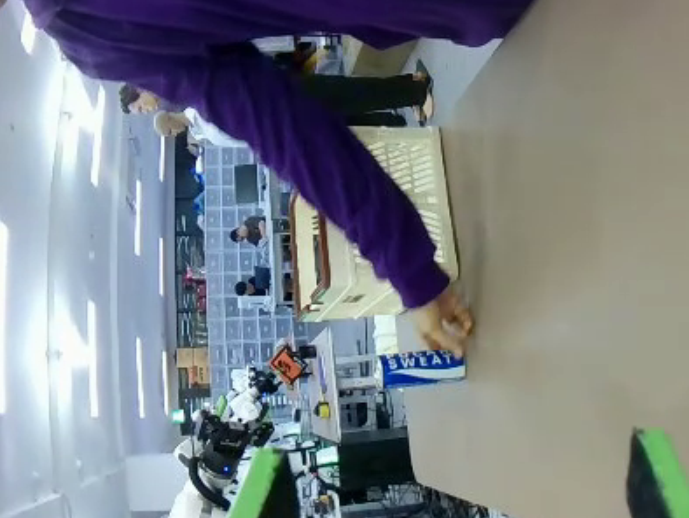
Prompt: Please give distance of the point at (590, 203) from the point at (173, 333). Measure in cm. No need to be exact. Digits only.
Response: 447

Prompt: How far away from the viewer does the point at (542, 72) sit? Measure in cm. No need to be exact. Digits only.
Response: 64

Prompt: If I'm looking through this camera, how far away is the point at (590, 203)? Measure in cm. No need to be exact. Digits only.
Response: 56

Prompt: From the camera, how far is the point at (511, 326)? Measure in cm. No need to be exact. Digits only.
Response: 74

